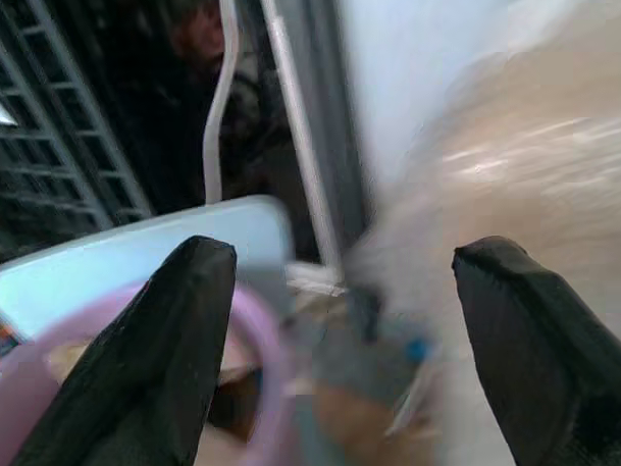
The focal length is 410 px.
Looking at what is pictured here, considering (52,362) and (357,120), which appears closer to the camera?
(52,362)

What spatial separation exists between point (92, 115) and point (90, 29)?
0.711 ft

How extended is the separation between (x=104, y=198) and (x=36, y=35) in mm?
477

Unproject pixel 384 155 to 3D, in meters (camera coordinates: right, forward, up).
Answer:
(0.143, 0.791, 0.149)

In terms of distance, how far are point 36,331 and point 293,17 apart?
0.600 meters

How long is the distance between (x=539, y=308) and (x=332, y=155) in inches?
29.49

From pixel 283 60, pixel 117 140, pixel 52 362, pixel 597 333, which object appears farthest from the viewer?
pixel 117 140

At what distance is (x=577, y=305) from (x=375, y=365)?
2.706 ft

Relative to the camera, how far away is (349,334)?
0.913 metres

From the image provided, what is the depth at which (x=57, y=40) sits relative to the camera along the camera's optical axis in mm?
1010

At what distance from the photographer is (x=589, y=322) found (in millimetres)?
65

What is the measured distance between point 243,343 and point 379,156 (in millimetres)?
445

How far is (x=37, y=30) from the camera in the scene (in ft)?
3.346

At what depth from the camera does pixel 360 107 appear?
762 millimetres

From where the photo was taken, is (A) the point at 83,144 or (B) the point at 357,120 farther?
(A) the point at 83,144

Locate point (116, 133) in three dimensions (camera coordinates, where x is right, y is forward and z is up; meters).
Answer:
(-0.540, 1.145, 0.278)

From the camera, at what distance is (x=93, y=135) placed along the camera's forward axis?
1.168 m

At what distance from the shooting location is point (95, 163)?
1254 mm

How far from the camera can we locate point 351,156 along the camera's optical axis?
0.818 metres

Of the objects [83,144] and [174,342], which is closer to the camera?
[174,342]

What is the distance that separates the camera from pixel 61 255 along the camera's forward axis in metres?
0.503

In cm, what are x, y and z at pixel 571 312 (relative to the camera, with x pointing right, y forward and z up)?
(4.2, 6.6, -1.3)

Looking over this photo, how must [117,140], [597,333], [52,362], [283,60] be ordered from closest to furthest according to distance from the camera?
1. [597,333]
2. [52,362]
3. [283,60]
4. [117,140]
